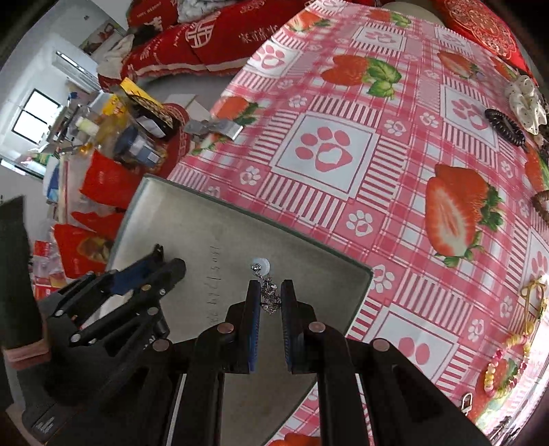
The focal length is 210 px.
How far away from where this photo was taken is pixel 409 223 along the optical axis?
0.406 ft

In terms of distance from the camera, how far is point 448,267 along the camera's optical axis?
10.6cm

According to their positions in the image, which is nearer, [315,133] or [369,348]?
[369,348]

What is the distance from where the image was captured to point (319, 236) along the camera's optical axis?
0.145 meters

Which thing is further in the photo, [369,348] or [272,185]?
[272,185]

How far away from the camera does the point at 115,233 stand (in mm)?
378

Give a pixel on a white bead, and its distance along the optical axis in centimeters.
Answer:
(263,265), 13.4 centimeters

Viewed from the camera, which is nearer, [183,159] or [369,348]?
[369,348]

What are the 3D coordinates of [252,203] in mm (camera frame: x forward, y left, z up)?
(169, 14, 24)

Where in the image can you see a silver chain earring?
[269,297]

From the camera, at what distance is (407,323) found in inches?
4.31

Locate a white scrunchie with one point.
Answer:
(527,103)

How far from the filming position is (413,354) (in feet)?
0.332

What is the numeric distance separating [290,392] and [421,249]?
0.445 feet

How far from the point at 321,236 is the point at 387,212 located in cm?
5.1

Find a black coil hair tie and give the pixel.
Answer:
[506, 127]

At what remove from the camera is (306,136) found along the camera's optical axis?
0.166 metres

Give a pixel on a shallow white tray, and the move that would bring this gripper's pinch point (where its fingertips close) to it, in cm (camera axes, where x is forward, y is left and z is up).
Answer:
(192, 220), offset (4.8, 6.8, 4.9)

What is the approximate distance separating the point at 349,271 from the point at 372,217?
0.047 meters

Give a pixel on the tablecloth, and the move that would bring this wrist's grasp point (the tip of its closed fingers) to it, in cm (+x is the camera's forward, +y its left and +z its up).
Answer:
[343,103], offset (3.1, -6.8, 15.8)

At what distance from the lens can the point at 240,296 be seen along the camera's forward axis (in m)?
0.148

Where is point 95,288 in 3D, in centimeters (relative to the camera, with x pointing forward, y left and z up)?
(12.0, 13.6, -4.3)

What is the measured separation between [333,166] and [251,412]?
206mm
